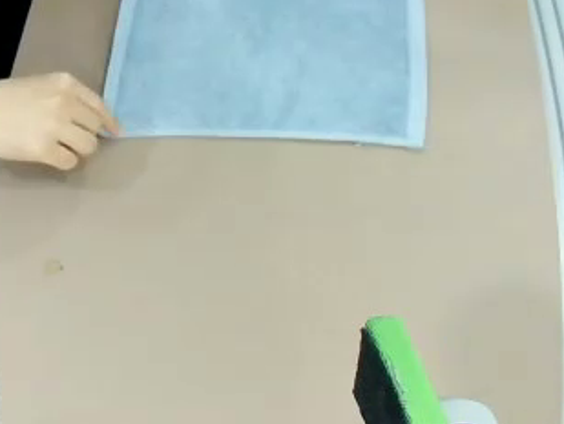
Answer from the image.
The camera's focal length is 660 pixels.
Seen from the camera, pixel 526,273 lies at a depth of 616 millimeters.
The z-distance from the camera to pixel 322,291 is 613 millimeters.
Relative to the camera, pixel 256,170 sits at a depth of 657 millimeters.
